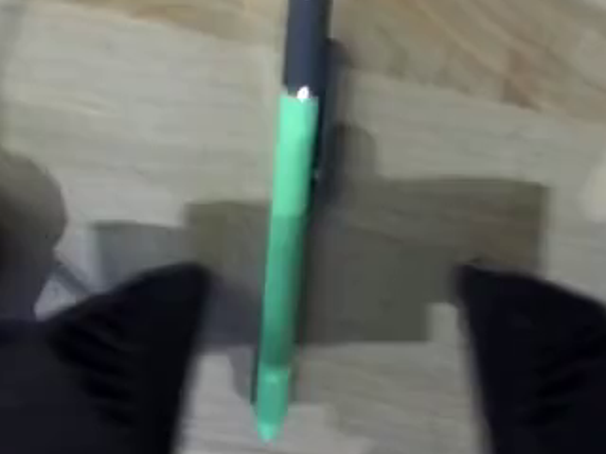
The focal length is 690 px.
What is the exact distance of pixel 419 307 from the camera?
209 mm

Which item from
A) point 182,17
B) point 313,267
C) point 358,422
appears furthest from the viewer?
point 358,422

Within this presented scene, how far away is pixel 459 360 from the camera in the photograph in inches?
8.51

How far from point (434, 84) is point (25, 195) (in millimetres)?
119

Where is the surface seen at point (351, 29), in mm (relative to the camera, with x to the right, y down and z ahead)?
(12, -51, 177)

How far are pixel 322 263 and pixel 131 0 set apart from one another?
8.8cm

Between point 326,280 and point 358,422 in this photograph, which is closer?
point 326,280

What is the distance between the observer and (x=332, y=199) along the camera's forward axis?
0.644 ft

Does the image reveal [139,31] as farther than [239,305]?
No

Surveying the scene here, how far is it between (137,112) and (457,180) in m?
0.09

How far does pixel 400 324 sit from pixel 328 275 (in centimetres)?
2.8

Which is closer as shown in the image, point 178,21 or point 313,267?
point 178,21

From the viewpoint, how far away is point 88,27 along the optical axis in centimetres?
18.0

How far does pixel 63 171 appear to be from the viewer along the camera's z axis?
7.74 inches

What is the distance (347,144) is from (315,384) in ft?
0.27

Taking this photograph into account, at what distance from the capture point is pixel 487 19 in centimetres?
17.4

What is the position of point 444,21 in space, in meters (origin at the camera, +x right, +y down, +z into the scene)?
(0.036, -0.052, 0.175)

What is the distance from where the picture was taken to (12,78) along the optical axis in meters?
0.19

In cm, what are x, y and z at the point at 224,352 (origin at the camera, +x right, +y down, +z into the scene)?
(-2.5, 4.0, 21.9)

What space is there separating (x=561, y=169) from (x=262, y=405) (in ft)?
0.38

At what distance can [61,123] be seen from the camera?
19.1 centimetres

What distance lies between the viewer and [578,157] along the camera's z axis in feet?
0.62

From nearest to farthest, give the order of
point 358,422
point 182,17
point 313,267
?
point 182,17, point 313,267, point 358,422
